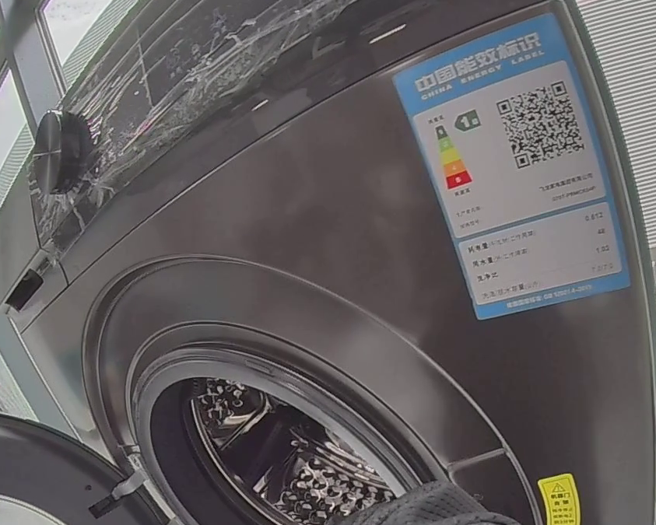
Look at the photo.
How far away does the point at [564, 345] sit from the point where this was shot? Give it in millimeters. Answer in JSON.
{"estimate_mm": 160}
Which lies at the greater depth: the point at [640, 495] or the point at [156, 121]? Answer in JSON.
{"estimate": "point at [156, 121]"}
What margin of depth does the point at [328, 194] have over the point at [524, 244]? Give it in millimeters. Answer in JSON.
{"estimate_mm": 36}
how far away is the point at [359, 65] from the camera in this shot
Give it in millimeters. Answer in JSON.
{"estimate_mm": 171}
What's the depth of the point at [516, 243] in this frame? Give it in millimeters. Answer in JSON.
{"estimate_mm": 161}
